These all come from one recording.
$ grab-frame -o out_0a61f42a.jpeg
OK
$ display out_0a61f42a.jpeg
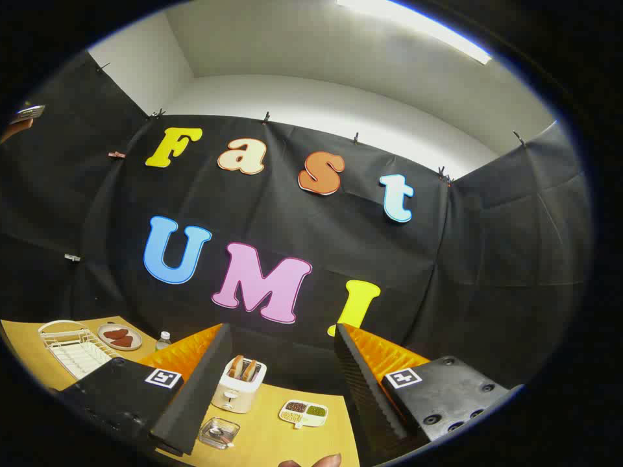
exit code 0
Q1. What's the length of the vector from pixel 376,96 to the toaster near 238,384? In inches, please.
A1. 74.4 inches

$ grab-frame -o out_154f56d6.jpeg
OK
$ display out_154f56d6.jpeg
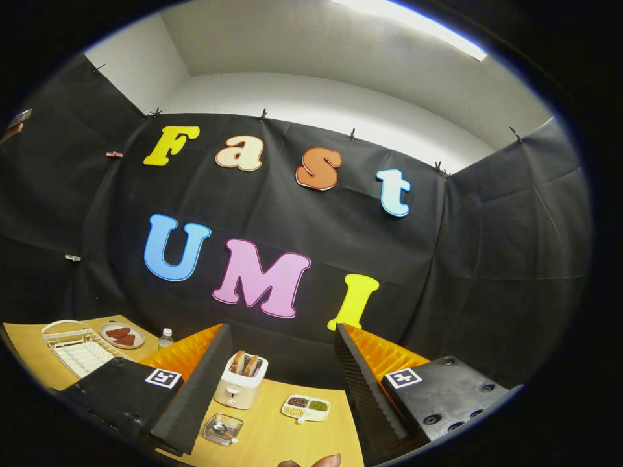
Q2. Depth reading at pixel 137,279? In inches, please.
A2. 28.1 inches

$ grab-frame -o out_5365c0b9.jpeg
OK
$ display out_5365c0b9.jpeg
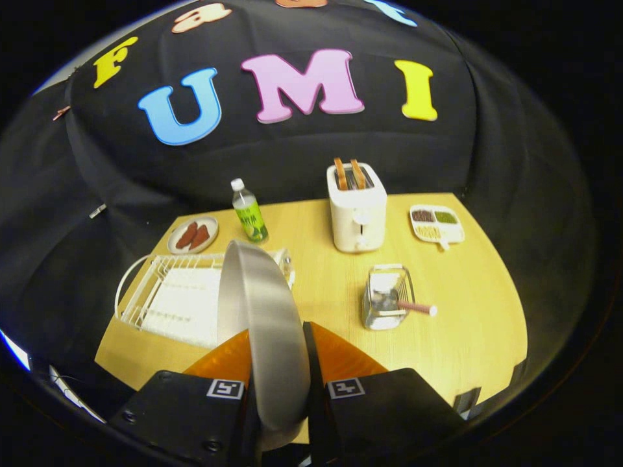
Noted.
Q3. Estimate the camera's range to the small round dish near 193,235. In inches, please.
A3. 24.3 inches

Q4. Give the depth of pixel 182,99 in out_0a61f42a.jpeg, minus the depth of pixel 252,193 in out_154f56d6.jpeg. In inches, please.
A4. 6.5 inches

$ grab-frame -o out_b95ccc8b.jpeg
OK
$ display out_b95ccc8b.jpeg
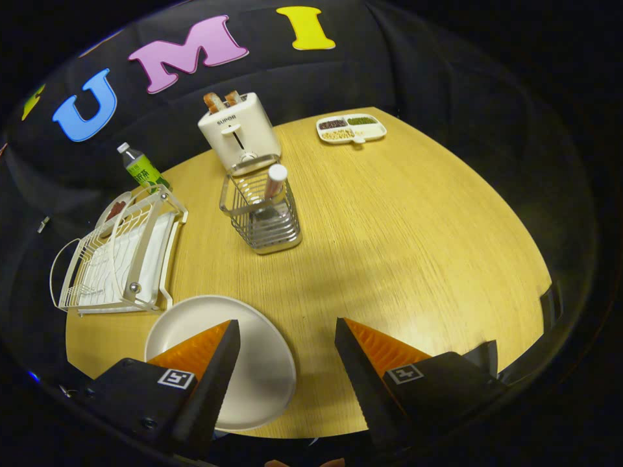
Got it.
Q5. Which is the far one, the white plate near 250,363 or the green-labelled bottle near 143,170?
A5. The green-labelled bottle

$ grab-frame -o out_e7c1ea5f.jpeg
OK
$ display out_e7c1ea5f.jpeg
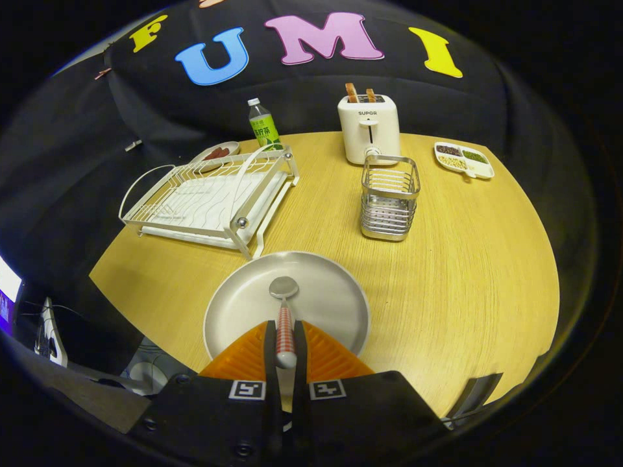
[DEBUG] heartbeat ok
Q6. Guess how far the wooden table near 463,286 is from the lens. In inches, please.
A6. 8.6 inches

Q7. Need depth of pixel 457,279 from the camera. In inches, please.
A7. 9.0 inches

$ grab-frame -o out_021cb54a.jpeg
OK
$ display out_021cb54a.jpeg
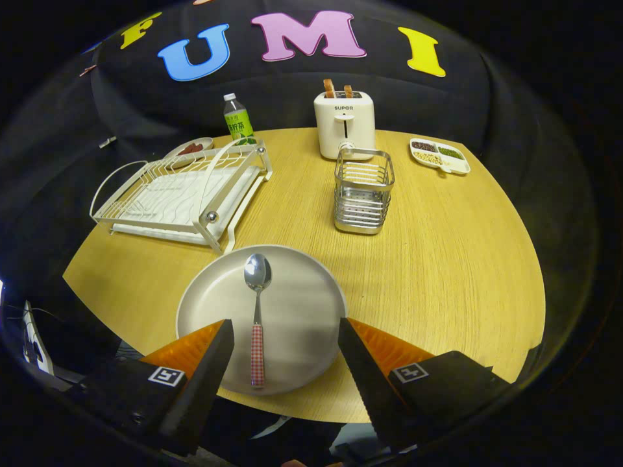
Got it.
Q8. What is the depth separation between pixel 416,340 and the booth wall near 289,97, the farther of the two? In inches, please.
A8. 15.7 inches

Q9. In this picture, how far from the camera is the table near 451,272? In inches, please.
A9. 9.5 inches

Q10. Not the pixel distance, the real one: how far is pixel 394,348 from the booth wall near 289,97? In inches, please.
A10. 31.2 inches

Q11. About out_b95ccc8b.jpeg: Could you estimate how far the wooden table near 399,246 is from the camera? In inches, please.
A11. 9.5 inches

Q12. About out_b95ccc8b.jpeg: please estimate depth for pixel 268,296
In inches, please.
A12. 9.3 inches

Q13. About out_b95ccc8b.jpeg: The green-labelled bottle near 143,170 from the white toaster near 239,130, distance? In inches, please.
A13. 10.9 inches

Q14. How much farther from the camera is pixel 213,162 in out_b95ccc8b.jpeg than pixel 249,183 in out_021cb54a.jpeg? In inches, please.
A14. 4.0 inches

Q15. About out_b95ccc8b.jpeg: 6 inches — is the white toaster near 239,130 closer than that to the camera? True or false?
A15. False

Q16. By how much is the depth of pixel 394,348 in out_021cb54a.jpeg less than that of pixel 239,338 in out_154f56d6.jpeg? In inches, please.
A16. 25.1 inches

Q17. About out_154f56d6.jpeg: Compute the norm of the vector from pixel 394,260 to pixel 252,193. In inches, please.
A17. 27.5 inches

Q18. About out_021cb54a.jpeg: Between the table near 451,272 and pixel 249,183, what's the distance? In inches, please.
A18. 15.3 inches

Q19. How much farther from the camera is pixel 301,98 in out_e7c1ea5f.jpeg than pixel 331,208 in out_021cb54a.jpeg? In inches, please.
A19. 9.9 inches

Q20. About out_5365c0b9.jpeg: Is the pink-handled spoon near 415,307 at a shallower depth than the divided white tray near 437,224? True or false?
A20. True

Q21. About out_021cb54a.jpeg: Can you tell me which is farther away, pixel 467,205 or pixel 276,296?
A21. Pixel 467,205

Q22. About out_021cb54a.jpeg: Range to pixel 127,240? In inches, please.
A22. 13.9 inches

